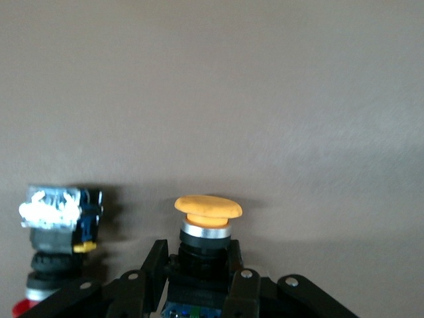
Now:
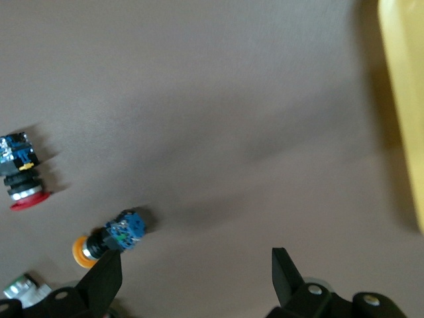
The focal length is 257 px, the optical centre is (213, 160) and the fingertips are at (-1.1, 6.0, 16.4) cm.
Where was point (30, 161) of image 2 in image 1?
[90, 239]
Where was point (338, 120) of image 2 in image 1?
out of view
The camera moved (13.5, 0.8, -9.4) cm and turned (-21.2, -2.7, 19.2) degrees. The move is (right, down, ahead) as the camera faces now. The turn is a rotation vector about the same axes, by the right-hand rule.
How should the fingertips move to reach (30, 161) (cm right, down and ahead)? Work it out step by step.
Match in image 1: (90, 239)
Lens distortion: small
With the camera's turn undone = (90, 239) rotated by (21.2, 2.7, -19.2) degrees = (127, 173)
Parallax in x = 127 − 30 = 97 px
Pixels from centre = 127 − 213 = -86 px
Depth = (focal length × move right − pixels from centre × move ahead) / parallax = (257 × 13.5 − (-86) × (-9.4)) / 97 = (3469.5 − 808.4) / 97 = 2661.1 / 97 = 27.4 cm
Right of the camera ≈ -19.8 cm
Down from the camera ≈ 0.2 cm
Offset = (right, down, depth) − fingertips = (-19.8, 0.2, 27.4) − (-1.1, 6.0, 16.4) = (-18.7, -5.8, 11.0) cm
Is that point where the fingertips would close? no
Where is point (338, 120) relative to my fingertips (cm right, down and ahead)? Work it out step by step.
Match in image 1: out of view, so can't triangulate
Estimated depth ≈ 24.4 cm
Right of the camera = (x − centre x) × depth / focal length = (338 − 213) × 24.4 / 257 = 11.9 cm
Down from the camera = (y − centre y) × depth / focal length = (120 − 160) × 24.4 / 257 = -3.8 cm
Offset = (right, down, depth) − fingertips = (11.9, -3.8, 24.4) − (-1.1, 6.0, 16.4) = (13.0, -9.8, 8.0) cm
Is that point where the fingertips would close? no
